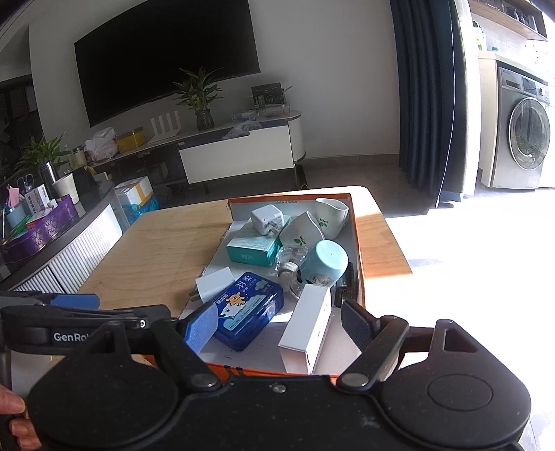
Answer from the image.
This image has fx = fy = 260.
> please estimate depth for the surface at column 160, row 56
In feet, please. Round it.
4ft
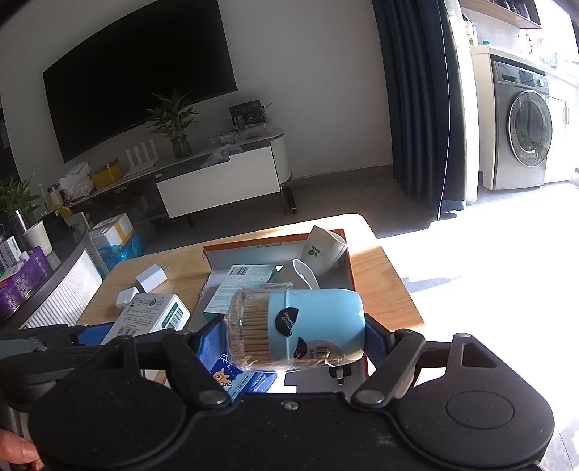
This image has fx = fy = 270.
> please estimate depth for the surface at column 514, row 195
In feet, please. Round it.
4ft
